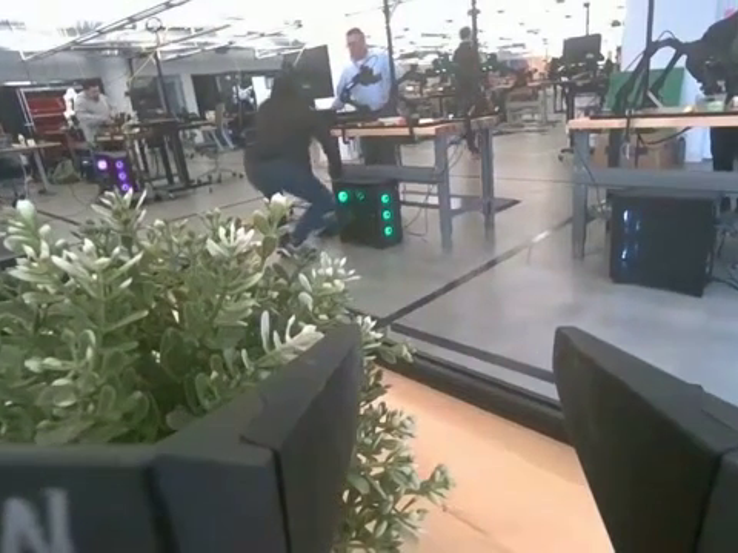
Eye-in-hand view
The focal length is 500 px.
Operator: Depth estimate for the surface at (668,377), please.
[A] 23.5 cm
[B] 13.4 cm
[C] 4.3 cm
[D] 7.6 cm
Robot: [D]
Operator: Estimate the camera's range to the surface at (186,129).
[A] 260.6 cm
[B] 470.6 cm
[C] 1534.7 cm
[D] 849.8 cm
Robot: [B]
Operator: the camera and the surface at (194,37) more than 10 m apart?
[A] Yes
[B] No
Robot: [B]
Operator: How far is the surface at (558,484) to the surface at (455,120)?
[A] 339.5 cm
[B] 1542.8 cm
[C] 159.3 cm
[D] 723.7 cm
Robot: [A]
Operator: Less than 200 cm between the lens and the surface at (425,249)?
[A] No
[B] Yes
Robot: [A]
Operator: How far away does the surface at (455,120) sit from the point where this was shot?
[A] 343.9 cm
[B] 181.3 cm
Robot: [A]
